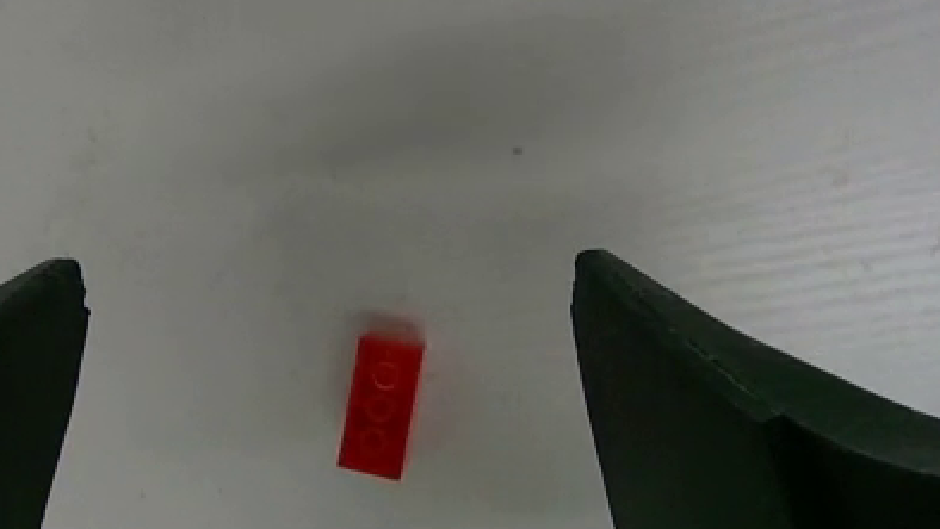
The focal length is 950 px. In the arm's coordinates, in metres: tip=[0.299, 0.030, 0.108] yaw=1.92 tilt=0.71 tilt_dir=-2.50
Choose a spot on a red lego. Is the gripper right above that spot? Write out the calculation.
Red lego: pixel (385, 384)
Going straight down, the gripper lands at: (418, 171)
Offset right in the picture ≈ -0.007 m
Offset up in the picture ≈ -0.052 m
Picture right, in the arm's axes = (cos(yaw), sin(yaw)) = (cos(1.92), sin(1.92)) = (-0.342, 0.940)
Picture up, in the arm's axes = (-sin(yaw), cos(yaw)) = (-0.940, -0.342)
Move = offset right * picture right + offset up * picture up = -0.007 * (-0.342, 0.940) + (-0.052) * (-0.940, -0.342) = (0.051, 0.011) m
Target = tip + move = (0.299, 0.030) + (0.051, 0.011) = (0.350, 0.041) m
Distance to move = sqrt(0.051^2 + 0.011^2) = 0.052 m
Lined up (within 0.02 m)? 0.052 >= 0.02, so no
